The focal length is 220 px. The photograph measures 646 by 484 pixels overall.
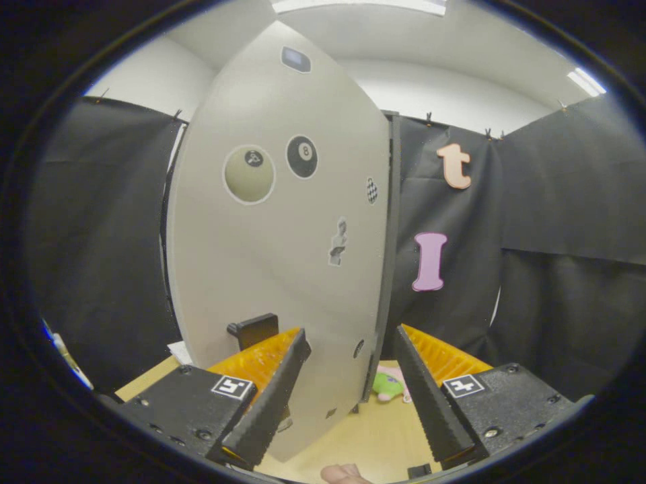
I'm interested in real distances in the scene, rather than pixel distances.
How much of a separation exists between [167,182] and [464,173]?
60.57 inches

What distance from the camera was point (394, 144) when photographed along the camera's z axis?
1.274 feet

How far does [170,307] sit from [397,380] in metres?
1.134

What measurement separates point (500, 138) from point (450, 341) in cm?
131.6

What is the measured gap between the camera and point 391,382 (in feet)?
1.822

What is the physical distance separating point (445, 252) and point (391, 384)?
2.316ft

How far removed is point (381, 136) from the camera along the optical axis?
14.04 inches

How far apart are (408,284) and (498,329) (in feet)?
2.023

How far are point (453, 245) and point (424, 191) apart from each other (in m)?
0.324

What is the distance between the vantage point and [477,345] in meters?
0.836

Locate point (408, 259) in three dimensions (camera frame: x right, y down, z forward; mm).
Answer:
(391, 90, 936)

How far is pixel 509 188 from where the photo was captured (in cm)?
74.8

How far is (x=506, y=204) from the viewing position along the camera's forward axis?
2.565 ft

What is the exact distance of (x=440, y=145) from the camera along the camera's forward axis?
867 mm

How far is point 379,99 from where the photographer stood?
98.1 centimetres

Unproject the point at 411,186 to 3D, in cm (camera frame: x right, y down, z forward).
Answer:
(40.7, -30.0, 92.0)

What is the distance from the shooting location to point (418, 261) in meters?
0.926

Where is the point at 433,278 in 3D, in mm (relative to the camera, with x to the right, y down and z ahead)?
(515, 198, 908)
